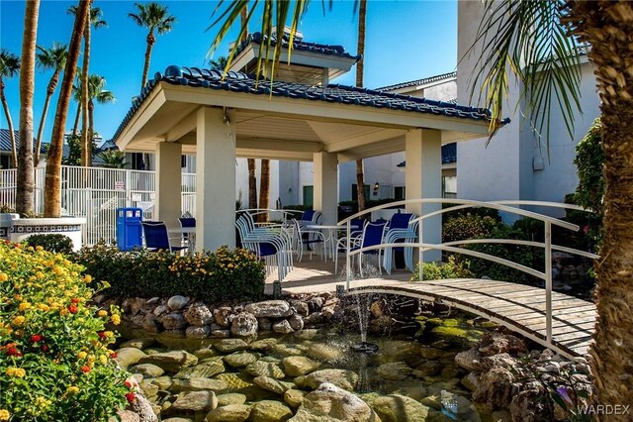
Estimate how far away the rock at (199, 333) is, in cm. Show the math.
Edges: (185, 332), (209, 331)
True size ~ 37.2 cm
Size in the image = sqrt((209 - 185)**2 + (332 - 331)**2) = 24 px
Focal length ~ 460 px
Distance = focal length * true size / size in the image = 460 * 37.2 / 24 = 713.0 cm
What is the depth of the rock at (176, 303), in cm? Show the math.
Edges: (166, 304), (189, 300)
True size ~ 35.6 cm
Size in the image = sqrt((189 - 166)**2 + (304 - 300)**2) = 23 px
Distance = focal length * true size / size in the image = 460 * 35.6 / 23 = 712.0 cm
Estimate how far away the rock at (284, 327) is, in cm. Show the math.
Edges: (272, 328), (293, 328)
True size ~ 32.2 cm
Size in the image = 293 - 272 = 21 px
Distance = focal length * true size / size in the image = 460 * 32.2 / 21 = 705.3 cm
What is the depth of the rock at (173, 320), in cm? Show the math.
Edges: (160, 321), (185, 321)
True size ~ 38.3 cm
Size in the image = 185 - 160 = 25 px
Distance = focal length * true size / size in the image = 460 * 38.3 / 25 = 704.7 cm
